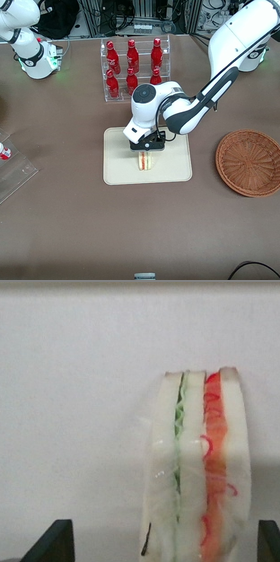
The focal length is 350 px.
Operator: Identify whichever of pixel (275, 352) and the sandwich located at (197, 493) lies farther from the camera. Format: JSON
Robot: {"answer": "pixel (275, 352)"}
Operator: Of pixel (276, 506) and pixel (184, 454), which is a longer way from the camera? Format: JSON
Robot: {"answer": "pixel (276, 506)"}
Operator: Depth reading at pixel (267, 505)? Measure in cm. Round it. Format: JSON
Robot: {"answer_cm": 22}
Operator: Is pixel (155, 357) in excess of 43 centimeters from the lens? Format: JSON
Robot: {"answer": false}
